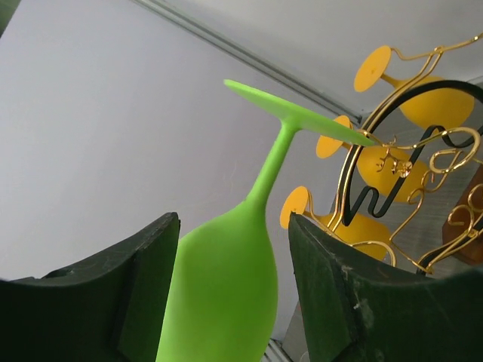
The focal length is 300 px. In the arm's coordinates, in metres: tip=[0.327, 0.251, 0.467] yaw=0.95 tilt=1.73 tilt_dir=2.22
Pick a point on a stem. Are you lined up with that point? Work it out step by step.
Stem: at (259, 194)
Going straight down, the gripper lands at: (233, 219)
Offset right in the picture: about 0.016 m
Offset up in the picture: about 0.008 m
Picture right, in the arm's axes = (cos(yaw), sin(yaw)) = (cos(0.95), sin(0.95)) = (0.582, 0.813)
Picture up, in the arm's axes = (-sin(yaw), cos(yaw)) = (-0.813, 0.582)
Move = offset right * picture right + offset up * picture up = 0.016 * (0.582, 0.813) + 0.008 * (-0.813, 0.582) = (0.003, 0.018) m
New position = tip + move = (0.327, 0.251) + (0.003, 0.018) = (0.330, 0.269) m
Length of the move = sqrt(0.003^2 + 0.018^2) = 0.018 m
Lined up (within 0.02 m)? 0.018 < 0.02, so yes
